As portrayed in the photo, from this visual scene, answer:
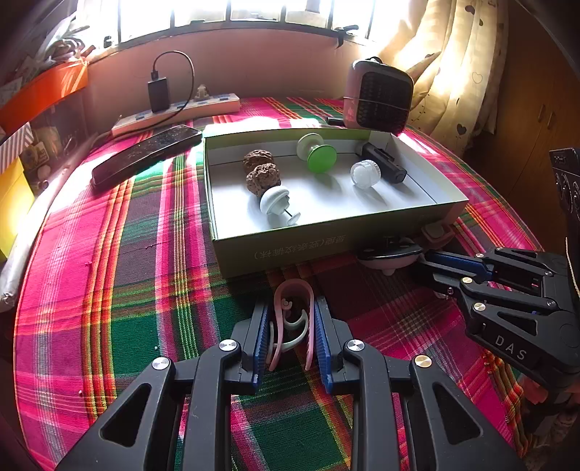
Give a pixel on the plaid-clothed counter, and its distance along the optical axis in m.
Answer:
(108, 290), 0.120 m

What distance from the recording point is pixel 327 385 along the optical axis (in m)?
0.067

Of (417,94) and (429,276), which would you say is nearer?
(429,276)

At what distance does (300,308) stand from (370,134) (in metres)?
0.243

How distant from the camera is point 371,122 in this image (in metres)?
0.304

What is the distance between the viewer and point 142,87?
347 mm

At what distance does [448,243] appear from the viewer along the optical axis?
0.596 feet

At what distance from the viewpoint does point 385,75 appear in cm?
24.6

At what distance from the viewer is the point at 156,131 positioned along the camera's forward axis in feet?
0.996

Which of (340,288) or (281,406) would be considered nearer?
(281,406)

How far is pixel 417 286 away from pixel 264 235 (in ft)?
0.393

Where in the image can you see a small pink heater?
(379,96)

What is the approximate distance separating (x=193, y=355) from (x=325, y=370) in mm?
75

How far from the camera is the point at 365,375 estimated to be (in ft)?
0.203

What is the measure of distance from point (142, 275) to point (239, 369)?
10.7cm

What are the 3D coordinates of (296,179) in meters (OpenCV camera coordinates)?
(0.006, -0.065, 0.213)

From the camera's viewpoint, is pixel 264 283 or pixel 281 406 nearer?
pixel 281 406

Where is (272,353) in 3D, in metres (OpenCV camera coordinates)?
(-0.009, 0.054, 0.104)

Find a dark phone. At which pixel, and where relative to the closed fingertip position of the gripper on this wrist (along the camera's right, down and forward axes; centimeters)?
(144, 154), offset (-18.2, -15.0, 8.9)

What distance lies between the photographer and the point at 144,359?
0.319ft

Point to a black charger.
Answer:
(159,95)
